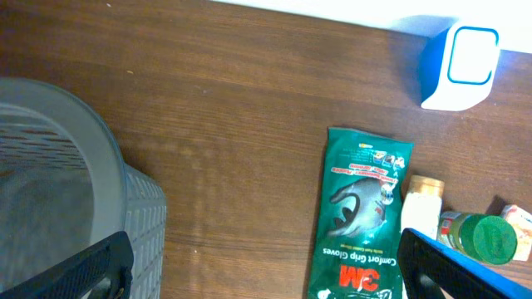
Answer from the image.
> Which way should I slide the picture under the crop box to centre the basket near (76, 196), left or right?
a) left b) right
b
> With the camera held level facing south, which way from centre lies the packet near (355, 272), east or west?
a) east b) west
b
